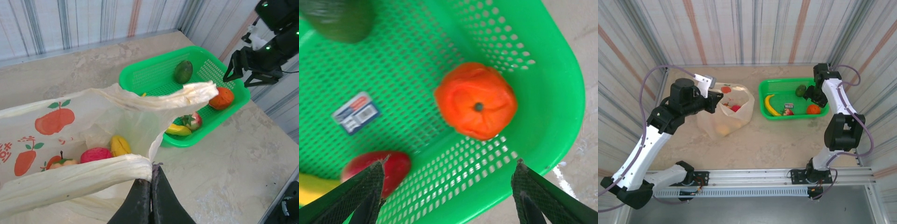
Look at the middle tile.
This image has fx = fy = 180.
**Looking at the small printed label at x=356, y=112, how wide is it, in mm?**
about 33 mm

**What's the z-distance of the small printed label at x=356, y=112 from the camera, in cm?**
about 22.3 cm

